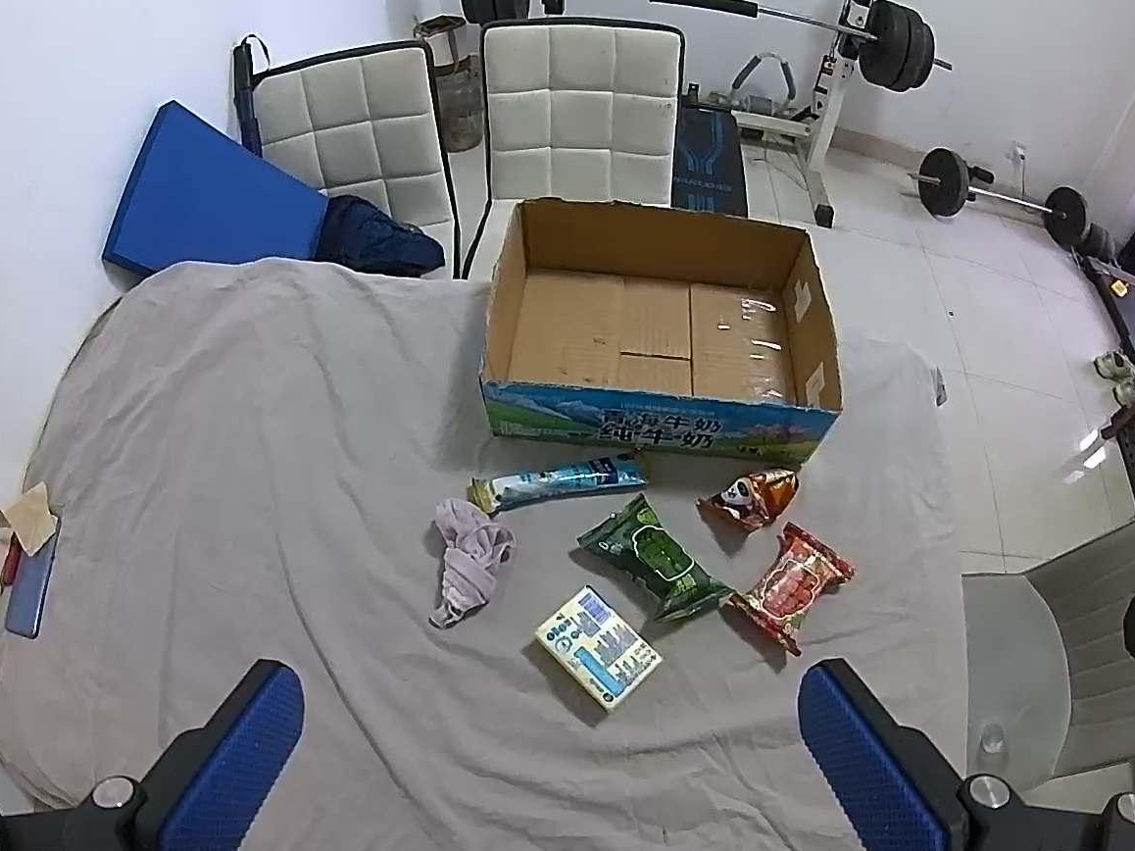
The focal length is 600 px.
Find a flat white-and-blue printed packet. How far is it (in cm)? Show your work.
Position in the image: (596, 647)
Edges: (559, 609), (636, 686)
Span in the image = √((636 − 559)² + (686 − 609)²) = 109 px
Physical span ≈ 9.2 cm
Depth = focal length × physical span / span in the image = 600 × 9.2 / 109 = 50.6 cm
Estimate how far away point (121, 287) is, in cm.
71.0
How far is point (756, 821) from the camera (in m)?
0.442
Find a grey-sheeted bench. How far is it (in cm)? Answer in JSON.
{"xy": [231, 426], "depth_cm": 60.2}
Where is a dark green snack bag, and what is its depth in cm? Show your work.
Position in the image: (652, 557)
Edges: (607, 518), (697, 614)
Span in the image = √((697 − 607)² + (614 − 518)²) = 132 px
Physical span ≈ 12.0 cm
Depth = focal length × physical span / span in the image = 600 × 12.0 / 132 = 54.5 cm
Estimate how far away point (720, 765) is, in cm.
46.2
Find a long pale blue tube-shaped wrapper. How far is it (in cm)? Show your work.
Position in the image: (559, 482)
Edges: (469, 499), (640, 471)
Span in the image = √((640 − 469)² + (499 − 471)²) = 173 px
Physical span ≈ 16.6 cm
Depth = focal length × physical span / span in the image = 600 × 16.6 / 173 = 57.6 cm
